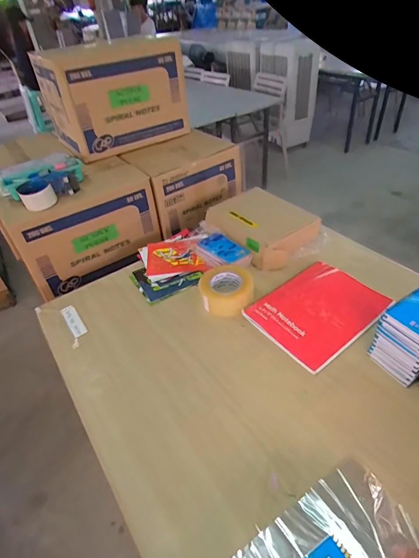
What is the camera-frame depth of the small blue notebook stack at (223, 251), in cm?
94.4
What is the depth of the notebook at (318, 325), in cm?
77.6
